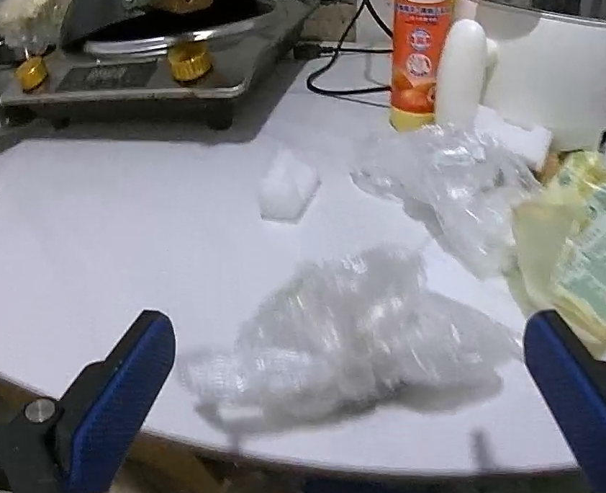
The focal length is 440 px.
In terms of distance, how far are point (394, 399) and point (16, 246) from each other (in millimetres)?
303

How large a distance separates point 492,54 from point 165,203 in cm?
29.3

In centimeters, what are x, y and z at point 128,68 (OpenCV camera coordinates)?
(-18.4, -17.5, 40.5)

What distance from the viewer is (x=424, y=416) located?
19.2 centimetres

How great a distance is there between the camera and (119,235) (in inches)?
12.35

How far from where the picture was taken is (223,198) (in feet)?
1.13

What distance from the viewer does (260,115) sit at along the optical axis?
1.520 feet

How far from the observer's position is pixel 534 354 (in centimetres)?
10.3

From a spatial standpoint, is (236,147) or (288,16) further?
(288,16)

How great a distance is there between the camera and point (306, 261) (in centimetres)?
28.1

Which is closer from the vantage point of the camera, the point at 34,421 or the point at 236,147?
the point at 34,421

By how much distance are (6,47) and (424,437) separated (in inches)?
32.03

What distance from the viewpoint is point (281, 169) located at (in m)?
0.32

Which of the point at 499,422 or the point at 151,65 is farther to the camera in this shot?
the point at 151,65

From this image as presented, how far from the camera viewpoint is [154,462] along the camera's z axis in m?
0.69

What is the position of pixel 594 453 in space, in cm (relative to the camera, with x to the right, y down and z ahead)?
(5.7, 4.5, 6.9)

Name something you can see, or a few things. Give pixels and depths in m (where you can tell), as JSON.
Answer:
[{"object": "white table", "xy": [66, 246], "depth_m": 0.305}, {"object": "crumpled clear plastic bag", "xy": [354, 332]}]

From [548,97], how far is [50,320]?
0.41m
